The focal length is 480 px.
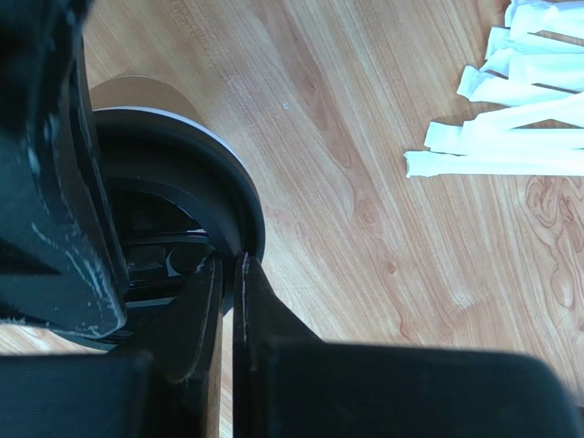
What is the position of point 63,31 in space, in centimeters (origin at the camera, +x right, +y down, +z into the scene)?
(-2.6, -2.1, 5.0)

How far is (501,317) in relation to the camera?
37.1 centimetres

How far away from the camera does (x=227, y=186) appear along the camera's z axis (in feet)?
0.472

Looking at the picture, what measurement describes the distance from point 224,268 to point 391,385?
0.103 m

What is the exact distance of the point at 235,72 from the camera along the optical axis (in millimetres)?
227

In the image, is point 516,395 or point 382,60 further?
point 382,60

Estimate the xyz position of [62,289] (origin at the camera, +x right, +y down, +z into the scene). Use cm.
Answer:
(-5.4, 1.7, 10.8)

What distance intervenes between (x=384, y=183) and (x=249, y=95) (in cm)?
9.6

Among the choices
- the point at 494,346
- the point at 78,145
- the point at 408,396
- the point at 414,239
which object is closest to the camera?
the point at 408,396

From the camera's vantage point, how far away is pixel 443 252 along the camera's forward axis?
322 mm

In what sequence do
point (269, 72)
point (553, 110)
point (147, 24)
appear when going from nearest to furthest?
point (147, 24) → point (269, 72) → point (553, 110)

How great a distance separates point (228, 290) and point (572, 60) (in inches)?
9.47

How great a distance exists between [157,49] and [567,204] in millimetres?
268

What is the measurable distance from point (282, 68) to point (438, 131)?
3.72 inches

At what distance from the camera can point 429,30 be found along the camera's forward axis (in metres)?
0.241

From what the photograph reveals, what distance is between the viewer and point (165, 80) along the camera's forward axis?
219 mm

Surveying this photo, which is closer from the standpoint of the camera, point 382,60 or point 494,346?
point 382,60

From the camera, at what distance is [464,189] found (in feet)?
0.981

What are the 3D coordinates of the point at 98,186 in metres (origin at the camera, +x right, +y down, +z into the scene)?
(-0.043, -0.007, 0.102)

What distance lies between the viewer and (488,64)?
25.6 cm

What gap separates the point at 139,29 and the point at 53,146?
0.162 metres

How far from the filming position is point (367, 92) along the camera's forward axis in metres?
0.250

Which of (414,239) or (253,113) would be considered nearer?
(253,113)
